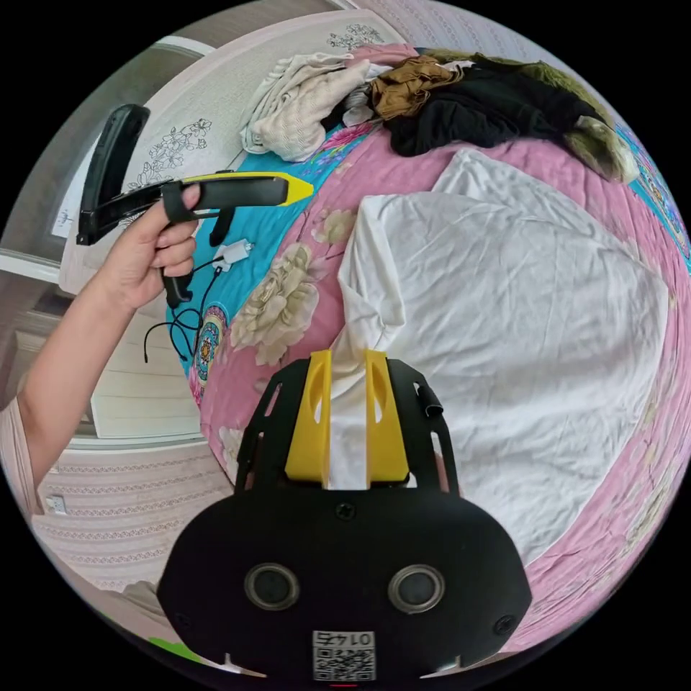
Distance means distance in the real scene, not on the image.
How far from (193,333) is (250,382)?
29.0 cm

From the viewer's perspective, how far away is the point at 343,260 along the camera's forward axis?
0.649 feet

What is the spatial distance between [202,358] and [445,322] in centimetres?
43.1

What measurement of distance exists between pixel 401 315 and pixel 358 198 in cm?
18.2

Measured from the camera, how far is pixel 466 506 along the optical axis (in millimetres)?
43

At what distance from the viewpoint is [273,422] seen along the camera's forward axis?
7.4 cm

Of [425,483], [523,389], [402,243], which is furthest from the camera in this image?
[402,243]

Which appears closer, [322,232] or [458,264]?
[458,264]

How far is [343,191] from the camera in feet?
0.764

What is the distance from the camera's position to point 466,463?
12.4 cm

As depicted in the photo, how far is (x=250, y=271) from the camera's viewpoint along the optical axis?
1.040 ft

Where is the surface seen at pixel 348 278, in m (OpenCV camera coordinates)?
(0.002, -0.076, 0.193)

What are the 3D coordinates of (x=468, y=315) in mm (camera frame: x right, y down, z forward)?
(96, -31, 139)

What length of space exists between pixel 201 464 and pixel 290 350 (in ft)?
4.651

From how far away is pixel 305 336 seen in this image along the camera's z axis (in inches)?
8.78

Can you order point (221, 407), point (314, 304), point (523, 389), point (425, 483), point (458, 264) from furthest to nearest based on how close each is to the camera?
point (221, 407), point (314, 304), point (458, 264), point (523, 389), point (425, 483)

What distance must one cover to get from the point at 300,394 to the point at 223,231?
0.528 meters

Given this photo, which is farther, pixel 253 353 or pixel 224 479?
pixel 224 479

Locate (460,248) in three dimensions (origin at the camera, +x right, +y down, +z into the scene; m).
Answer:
(0.100, -0.093, 0.146)

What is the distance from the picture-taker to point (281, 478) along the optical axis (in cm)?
5.7

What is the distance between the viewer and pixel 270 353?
0.793 ft

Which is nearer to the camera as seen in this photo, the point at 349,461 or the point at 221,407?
the point at 349,461

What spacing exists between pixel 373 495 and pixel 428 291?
0.156 meters
